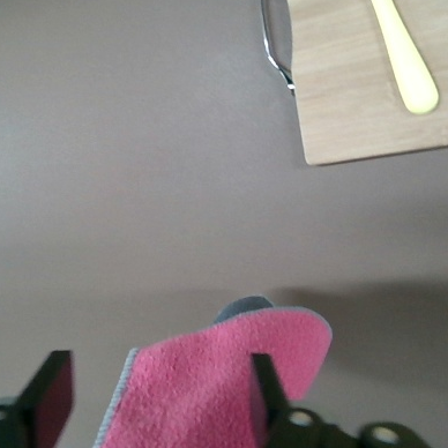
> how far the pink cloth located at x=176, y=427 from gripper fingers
That's about 2.3 centimeters.
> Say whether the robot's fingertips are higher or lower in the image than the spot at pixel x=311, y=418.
The robot's fingertips are higher in the image.
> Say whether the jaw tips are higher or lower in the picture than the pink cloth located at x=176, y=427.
The jaw tips are higher in the picture.
